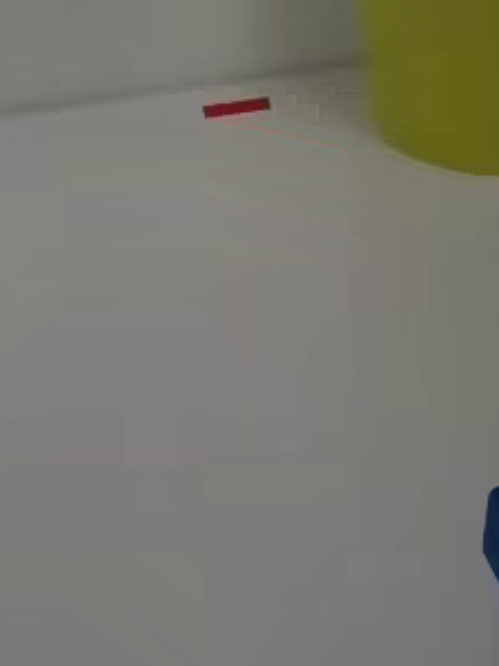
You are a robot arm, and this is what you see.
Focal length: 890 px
| estimated depth of point <407, 46> | 0.479 metres |
| estimated depth of point <5, 527> | 0.341 metres |
| estimated depth of point <329, 127> | 0.577 metres |
| estimated depth of point <457, 129> | 0.495 metres |
| estimated depth of point <1, 23> | 0.592 metres |
| estimated depth of point <43, 435> | 0.378 metres |
